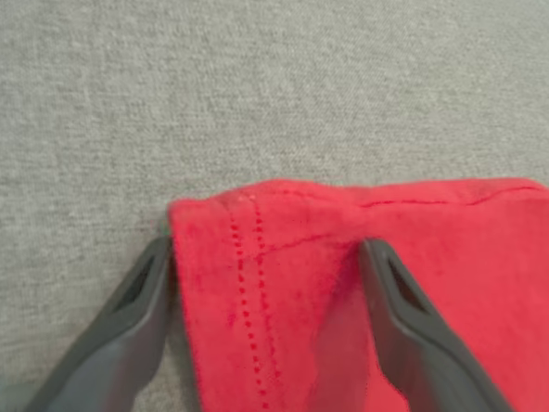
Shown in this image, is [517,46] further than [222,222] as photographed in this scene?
Yes

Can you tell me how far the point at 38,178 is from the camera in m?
0.09

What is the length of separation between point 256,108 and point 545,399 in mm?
114

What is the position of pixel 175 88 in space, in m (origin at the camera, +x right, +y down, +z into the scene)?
(-0.023, -0.028, 0.108)

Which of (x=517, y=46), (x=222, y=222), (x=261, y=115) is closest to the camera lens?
(x=222, y=222)

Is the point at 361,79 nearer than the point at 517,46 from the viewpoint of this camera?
Yes

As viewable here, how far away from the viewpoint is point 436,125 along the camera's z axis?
0.15m

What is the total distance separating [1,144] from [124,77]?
31 millimetres

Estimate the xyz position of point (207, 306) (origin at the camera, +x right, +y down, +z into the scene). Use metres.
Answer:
(-0.013, 0.020, 0.090)

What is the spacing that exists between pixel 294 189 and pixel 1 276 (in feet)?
0.20

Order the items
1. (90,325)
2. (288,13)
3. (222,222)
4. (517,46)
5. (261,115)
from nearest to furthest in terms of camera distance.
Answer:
(90,325) → (222,222) → (261,115) → (288,13) → (517,46)

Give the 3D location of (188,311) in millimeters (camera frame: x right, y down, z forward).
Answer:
(-17, 21, 88)

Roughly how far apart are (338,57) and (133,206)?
0.270 feet

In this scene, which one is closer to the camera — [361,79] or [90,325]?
[90,325]

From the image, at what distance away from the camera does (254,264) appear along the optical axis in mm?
96

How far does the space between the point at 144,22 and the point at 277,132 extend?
42 mm

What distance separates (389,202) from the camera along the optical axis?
122 millimetres

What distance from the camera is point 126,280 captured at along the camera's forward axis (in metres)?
0.08

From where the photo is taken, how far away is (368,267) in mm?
98

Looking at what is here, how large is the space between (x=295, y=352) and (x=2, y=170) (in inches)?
2.70

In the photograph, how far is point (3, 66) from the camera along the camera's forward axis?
9.1 centimetres

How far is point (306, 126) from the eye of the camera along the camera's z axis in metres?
0.12

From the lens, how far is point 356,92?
0.14m
